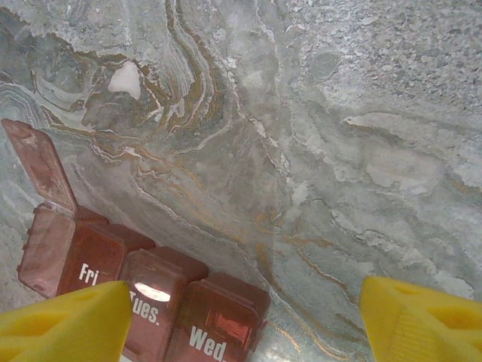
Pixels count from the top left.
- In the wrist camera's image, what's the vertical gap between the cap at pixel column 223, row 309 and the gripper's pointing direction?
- Roughly 1.1 cm down.
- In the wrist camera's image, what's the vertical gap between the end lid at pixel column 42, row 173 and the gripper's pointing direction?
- Roughly 2.4 cm up.
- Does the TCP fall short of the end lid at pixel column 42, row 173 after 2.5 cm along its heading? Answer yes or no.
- yes
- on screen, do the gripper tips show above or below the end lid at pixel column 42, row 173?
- The gripper tips appear below the end lid at pixel column 42, row 173 in the shot.
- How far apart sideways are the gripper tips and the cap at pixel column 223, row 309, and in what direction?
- Estimate: 0.7 cm to the left.
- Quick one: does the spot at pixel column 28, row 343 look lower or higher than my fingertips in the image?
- In the image, the spot at pixel column 28, row 343 appears lower than the fingertips.
